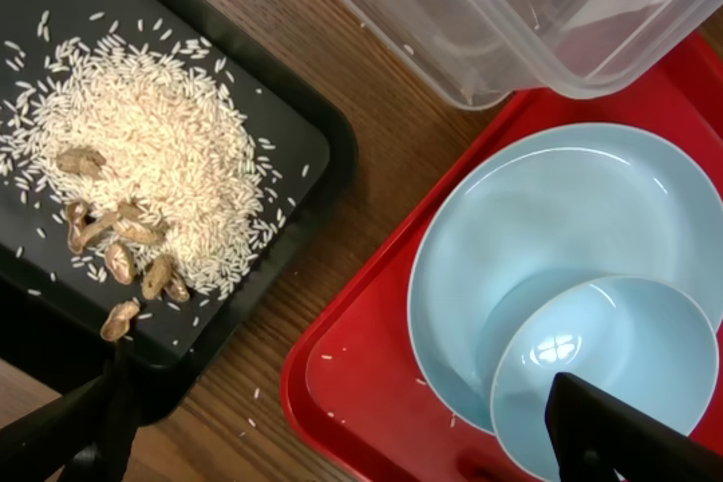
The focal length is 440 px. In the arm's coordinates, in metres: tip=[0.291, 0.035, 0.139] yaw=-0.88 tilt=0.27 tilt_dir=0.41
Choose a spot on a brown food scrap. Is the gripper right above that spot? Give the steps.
Brown food scrap: pixel (158, 275)
Spot straight below the gripper: (319, 250)
Gap right in the picture ≈ -0.085 m
Gap up in the picture ≈ -0.010 m
Picture right, in the arm's axes = (cos(yaw), sin(yaw)) = (cos(-0.88), sin(-0.88)) = (0.637, -0.771)
Picture up, in the arm's axes = (-sin(yaw), cos(yaw)) = (0.771, 0.637)
Move = gap right * picture right + gap up * picture up = -0.085 * (0.637, -0.771) + (-0.010) * (0.771, 0.637) = (-0.062, 0.059) m
Target = tip + move = (0.291, 0.035) + (-0.062, 0.059) = (0.229, 0.094) m
Distance to move = sqrt((-0.062)^2 + 0.059^2) = 0.086 m
Lined up (within 0.02 m)? 0.086 >= 0.02, so no
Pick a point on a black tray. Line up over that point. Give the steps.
Black tray: pixel (36, 334)
Spot straight below the gripper: (319, 250)
Gap right in the picture ≈ -0.147 m
Gap up in the picture ≈ -0.040 m
Picture right, in the arm's axes = (cos(yaw), sin(yaw)) = (cos(-0.88), sin(-0.88)) = (0.637, -0.771)
Picture up, in the arm's axes = (-sin(yaw), cos(yaw)) = (0.771, 0.637)
Move = gap right * picture right + gap up * picture up = -0.147 * (0.637, -0.771) + (-0.040) * (0.771, 0.637) = (-0.124, 0.088) m
Target = tip + move = (0.291, 0.035) + (-0.124, 0.088) = (0.167, 0.123) m
Distance to move = sqrt((-0.124)^2 + 0.088^2) = 0.152 m
Lined up before moving (within 0.02 m)? 0.152 >= 0.02, so no
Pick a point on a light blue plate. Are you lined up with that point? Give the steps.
Light blue plate: pixel (589, 200)
Spot straight below the gripper: (319, 250)
Gap right in the picture ≈ 0.153 m
Gap up in the picture ≈ 0.029 m
Picture right, in the arm's axes = (cos(yaw), sin(yaw)) = (cos(-0.88), sin(-0.88)) = (0.637, -0.771)
Picture up, in the arm's axes = (-sin(yaw), cos(yaw)) = (0.771, 0.637)
Move = gap right * picture right + gap up * picture up = 0.153 * (0.637, -0.771) + 0.029 * (0.771, 0.637) = (0.120, -0.099) m
Target = tip + move = (0.291, 0.035) + (0.120, -0.099) = (0.411, -0.064) m
Distance to move = sqrt(0.120^2 + (-0.099)^2) = 0.156 m
Lined up (within 0.02 m)? 0.156 >= 0.02, so no
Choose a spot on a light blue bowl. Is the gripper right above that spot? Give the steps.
Light blue bowl: pixel (623, 332)
Spot straight below the gripper: (319, 250)
Gap right in the picture ≈ 0.185 m
Gap up in the picture ≈ -0.052 m
Picture right, in the arm's axes = (cos(yaw), sin(yaw)) = (cos(-0.88), sin(-0.88)) = (0.637, -0.771)
Picture up, in the arm's axes = (-sin(yaw), cos(yaw)) = (0.771, 0.637)
Move = gap right * picture right + gap up * picture up = 0.185 * (0.637, -0.771) + (-0.052) * (0.771, 0.637) = (0.078, -0.176) m
Target = tip + move = (0.291, 0.035) + (0.078, -0.176) = (0.369, -0.141) m
Distance to move = sqrt(0.078^2 + (-0.176)^2) = 0.193 m
Lined up (within 0.02 m)? 0.193 >= 0.02, so no
